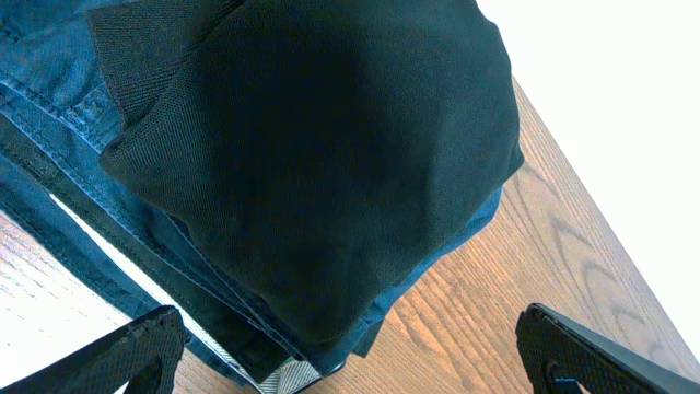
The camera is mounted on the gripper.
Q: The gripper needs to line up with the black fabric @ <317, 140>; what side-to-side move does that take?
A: Left by 1.6 centimeters.
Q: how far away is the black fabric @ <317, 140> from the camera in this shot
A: Roughly 16.4 centimeters.
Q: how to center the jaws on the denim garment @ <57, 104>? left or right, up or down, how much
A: Left by 11.2 centimeters / up by 4.5 centimeters.
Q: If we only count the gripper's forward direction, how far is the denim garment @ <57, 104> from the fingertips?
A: Roughly 6.5 centimeters.
